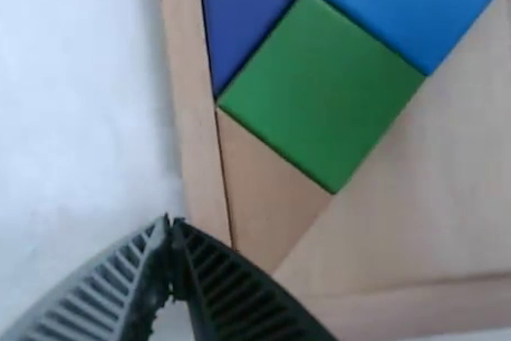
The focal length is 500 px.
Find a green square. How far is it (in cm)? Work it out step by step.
Location: (323, 88)
Edges: (274, 150), (365, 31)
Apparent span = sqrt((365 - 274)^2 + (150 - 31)^2) = 150 px
Actual span ≈ 3.7 cm
Depth = focal length * actual span / apparent span = 500 * 3.7 / 150 = 12.3 cm
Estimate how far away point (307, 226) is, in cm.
12.6
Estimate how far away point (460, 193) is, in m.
0.129
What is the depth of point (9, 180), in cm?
13.5
